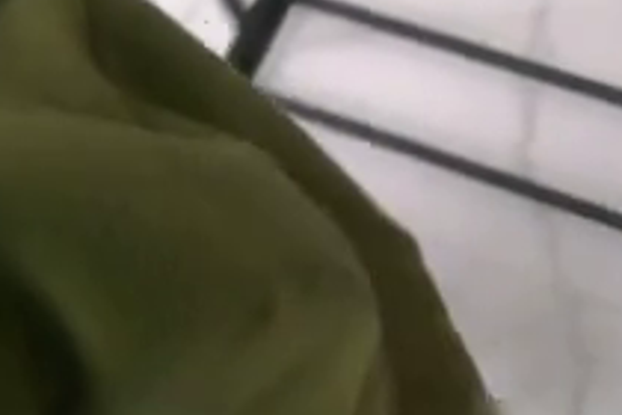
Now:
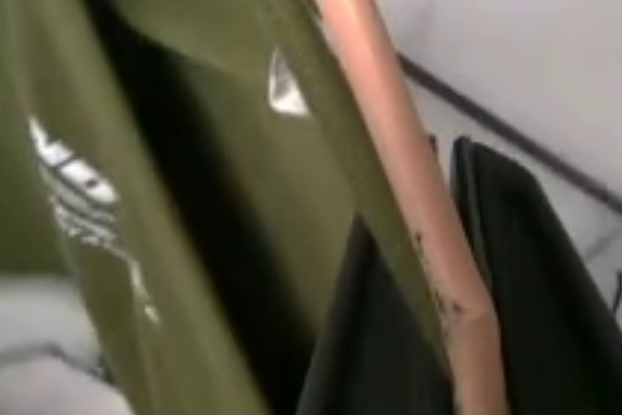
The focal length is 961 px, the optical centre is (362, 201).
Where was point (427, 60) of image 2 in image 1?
[558, 60]
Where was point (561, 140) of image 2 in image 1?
out of view
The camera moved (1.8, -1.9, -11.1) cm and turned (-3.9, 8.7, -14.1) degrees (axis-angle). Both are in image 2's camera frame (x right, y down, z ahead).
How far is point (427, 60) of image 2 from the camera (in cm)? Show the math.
Same point in image 1: (558, 60)
Lens distortion: small
With the camera's turn undone = (558, 60) rotated by (3.9, -8.7, 14.1) degrees = (448, 31)
Shift in y = 31 − 60 = -29 px
Pixels from centre = 31 − 201 = -170 px
Depth = (focal length × move down − pixels from centre × move ahead) / shift = (961 × (-1.9) − (-170) × (-11.1)) / (-29) = (-1825.9 − 1887) / (-29) = -3712.9 / (-29) = 128.0 cm
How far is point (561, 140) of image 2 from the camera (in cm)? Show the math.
Same point in image 1: out of view, so can't triangulate
Depth ≈ 124.0 cm
